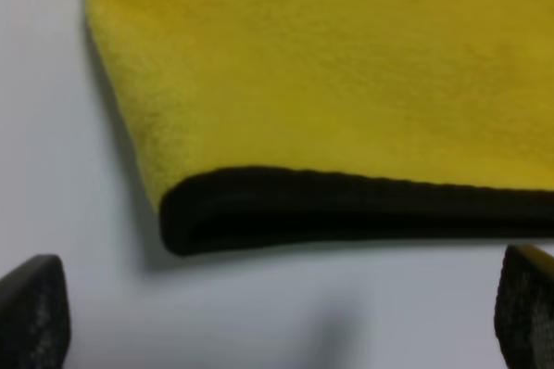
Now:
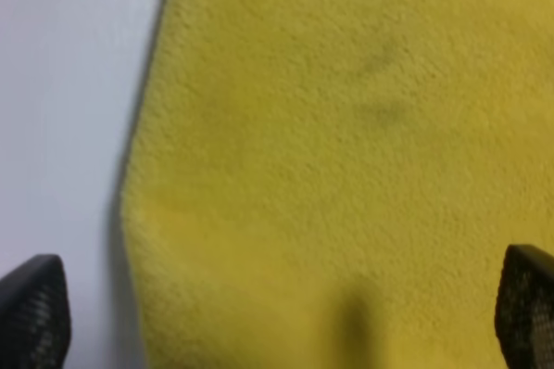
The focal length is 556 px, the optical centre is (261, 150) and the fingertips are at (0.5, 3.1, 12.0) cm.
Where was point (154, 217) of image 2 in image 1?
[114, 10]
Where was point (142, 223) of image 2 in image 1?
[102, 15]
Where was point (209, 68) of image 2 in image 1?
out of view
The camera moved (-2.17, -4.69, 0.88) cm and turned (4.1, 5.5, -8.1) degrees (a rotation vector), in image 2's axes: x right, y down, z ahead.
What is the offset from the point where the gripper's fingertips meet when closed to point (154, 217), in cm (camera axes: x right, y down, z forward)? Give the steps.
In image 1: (114, 10)
Lens distortion: small
With the camera's turn undone = (114, 10) rotated by (-4.1, -5.5, 8.1) degrees = (77, 25)
Shift in y = 25 − 217 = -192 px
Pixels from centre = 25 − 150 = -125 px
Depth = (focal length × move down − pixels from centre × move ahead) ÷ shift = (556 × (-4.69) − (-125) × 0.88) ÷ (-192) = (-2607.64 − (-110)) ÷ (-192) = -2497.64 ÷ (-192) = 13.0 cm
Right of the camera = (x − centre x) × depth ÷ focal length = (154 − 261) × 13.0 ÷ 556 = -2.5 cm
Down from the camera = (y − centre y) × depth ÷ focal length = (217 − 150) × 13.0 ÷ 556 = 1.6 cm
Offset = (right, down, depth) − fingertips = (-2.5, 1.6, 13.0) − (0.5, 3.1, 12.0) = (-3.0, -1.5, 1.0) cm
If I closed now, would that point be between the fingertips? no
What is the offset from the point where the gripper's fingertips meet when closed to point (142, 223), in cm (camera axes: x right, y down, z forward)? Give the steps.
In image 1: (102, 15)
Lens distortion: small
With the camera's turn undone = (102, 15) rotated by (-4.1, -5.5, 8.1) degrees = (64, 28)
Shift in y = 28 − 223 = -195 px
Pixels from centre = 28 − 150 = -122 px
Depth = (focal length × move down − pixels from centre × move ahead) ÷ shift = (556 × (-4.69) − (-122) × 0.88) ÷ (-195) = (-2607.64 − (-107.36)) ÷ (-195) = -2500.28 ÷ (-195) = 12.8 cm
Right of the camera = (x − centre x) × depth ÷ focal length = (142 − 261) × 12.8 ÷ 556 = -2.7 cm
Down from the camera = (y − centre y) × depth ÷ focal length = (223 − 150) × 12.8 ÷ 556 = 1.7 cm
Offset = (right, down, depth) − fingertips = (-2.7, 1.7, 12.8) − (0.5, 3.1, 12.0) = (-3.2, -1.4, 0.8) cm
If I closed now, would that point be between the fingertips? maybe
